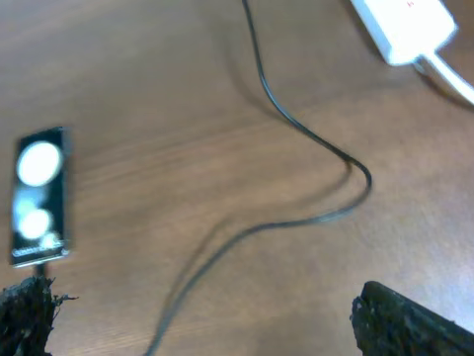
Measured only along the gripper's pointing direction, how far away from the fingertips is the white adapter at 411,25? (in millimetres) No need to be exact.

About 281 mm.

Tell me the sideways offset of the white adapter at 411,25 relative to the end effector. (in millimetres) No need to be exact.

202 mm to the right.

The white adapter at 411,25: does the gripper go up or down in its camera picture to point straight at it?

Up.

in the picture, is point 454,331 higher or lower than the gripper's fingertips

Lower.

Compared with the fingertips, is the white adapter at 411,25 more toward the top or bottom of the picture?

Top.

